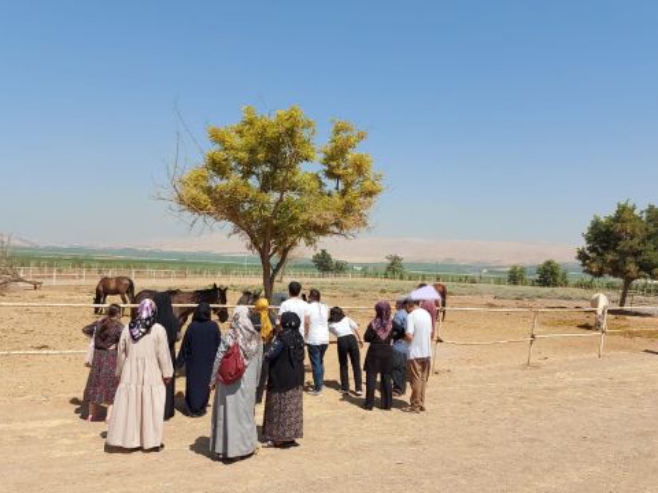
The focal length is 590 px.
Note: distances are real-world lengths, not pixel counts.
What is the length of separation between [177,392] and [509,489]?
544cm

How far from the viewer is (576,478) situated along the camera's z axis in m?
5.98

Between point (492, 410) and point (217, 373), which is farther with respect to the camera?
point (492, 410)

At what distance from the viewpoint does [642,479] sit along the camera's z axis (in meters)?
5.99

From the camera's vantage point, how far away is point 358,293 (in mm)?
42362

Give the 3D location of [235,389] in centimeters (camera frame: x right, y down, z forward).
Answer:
(-99, 150, 622)

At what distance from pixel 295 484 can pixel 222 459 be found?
98cm

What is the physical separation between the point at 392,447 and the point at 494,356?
8374 millimetres

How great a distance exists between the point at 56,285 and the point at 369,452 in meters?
34.7

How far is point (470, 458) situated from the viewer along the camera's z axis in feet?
21.5

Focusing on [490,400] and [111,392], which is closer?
[111,392]

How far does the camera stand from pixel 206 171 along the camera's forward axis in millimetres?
14662

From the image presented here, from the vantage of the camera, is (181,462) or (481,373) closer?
(181,462)

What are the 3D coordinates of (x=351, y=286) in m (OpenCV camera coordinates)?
(1.95, 3.49, 51.11)

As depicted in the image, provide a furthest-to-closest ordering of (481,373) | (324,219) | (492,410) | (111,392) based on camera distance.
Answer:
(324,219), (481,373), (492,410), (111,392)

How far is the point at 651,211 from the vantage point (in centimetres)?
3394

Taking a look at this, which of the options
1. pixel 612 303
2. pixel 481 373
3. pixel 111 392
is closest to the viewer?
pixel 111 392

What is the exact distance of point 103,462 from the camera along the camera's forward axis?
19.7 ft

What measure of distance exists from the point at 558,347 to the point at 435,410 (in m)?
9.47

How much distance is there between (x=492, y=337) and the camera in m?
19.7

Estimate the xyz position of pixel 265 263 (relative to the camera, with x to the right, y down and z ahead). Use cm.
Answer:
(-154, 41, 1435)

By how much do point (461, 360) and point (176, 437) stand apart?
8167mm

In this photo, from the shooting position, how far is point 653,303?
44023 mm
